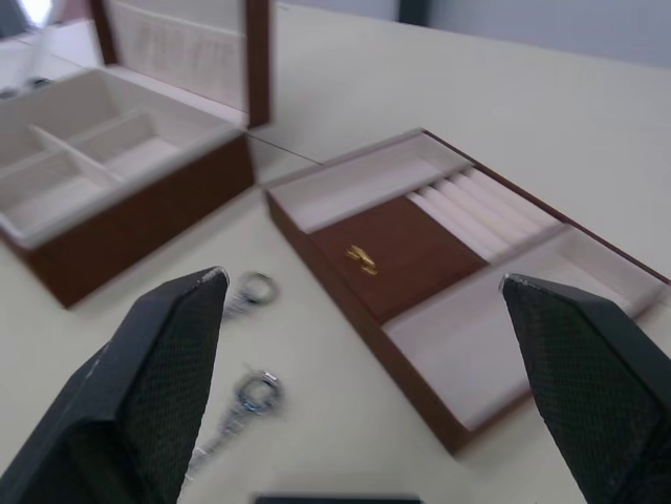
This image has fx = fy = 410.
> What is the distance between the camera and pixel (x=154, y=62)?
The depth is 38.4 centimetres.
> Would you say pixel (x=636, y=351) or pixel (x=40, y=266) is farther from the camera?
Pixel (x=40, y=266) is more distant.
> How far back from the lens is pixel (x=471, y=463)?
About 17.3 centimetres.
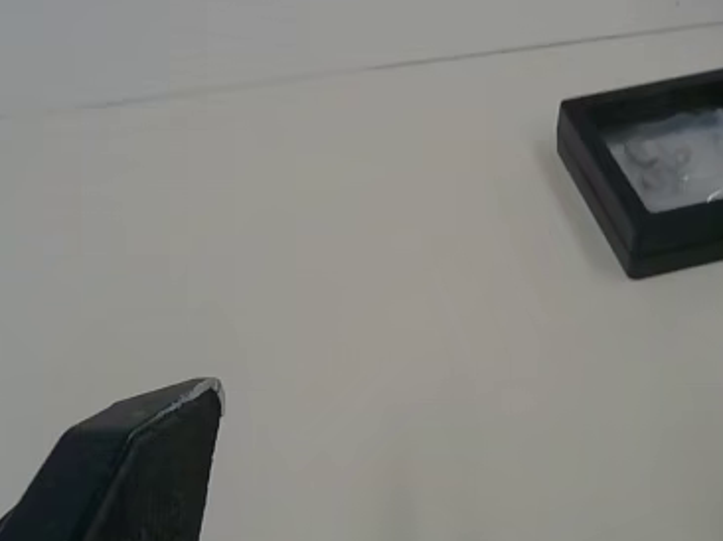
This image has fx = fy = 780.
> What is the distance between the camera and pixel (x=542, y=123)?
The depth is 27.9 centimetres.
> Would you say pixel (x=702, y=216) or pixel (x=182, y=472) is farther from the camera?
Pixel (x=702, y=216) is more distant.
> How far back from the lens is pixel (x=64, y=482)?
About 6.9 centimetres.
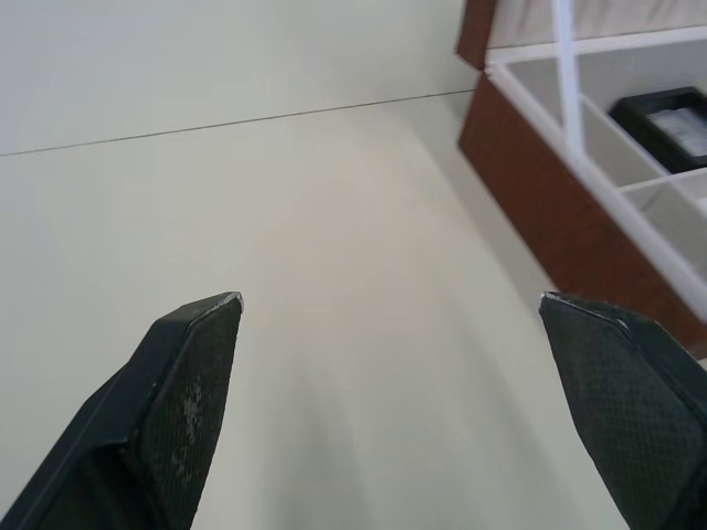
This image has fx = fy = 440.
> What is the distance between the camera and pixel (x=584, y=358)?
The depth is 8.1 centimetres.
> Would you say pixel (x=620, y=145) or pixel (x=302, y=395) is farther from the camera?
Pixel (x=620, y=145) is more distant.
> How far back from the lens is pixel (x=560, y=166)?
About 19.6 centimetres.
